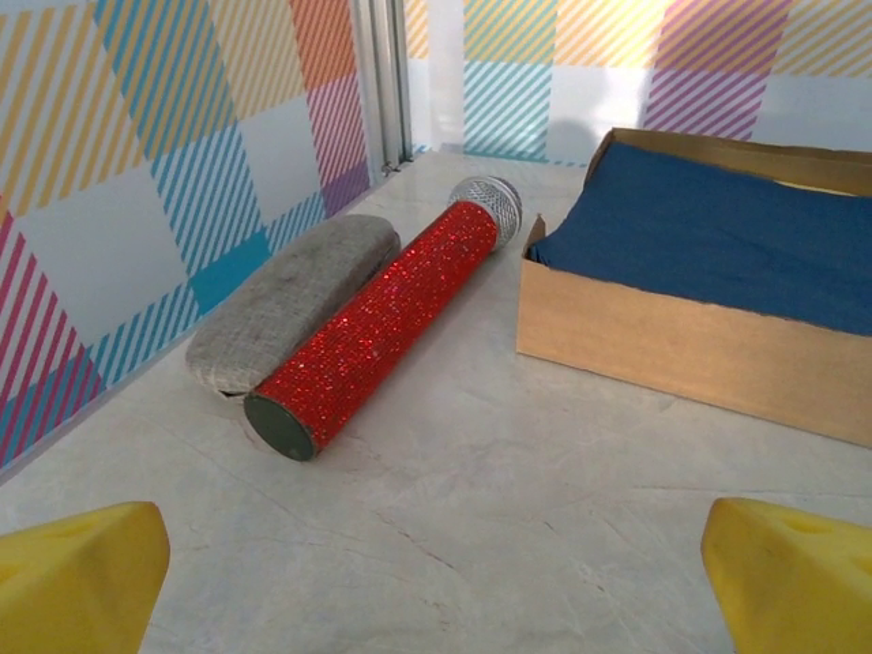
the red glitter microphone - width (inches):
1.4
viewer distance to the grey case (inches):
10.6
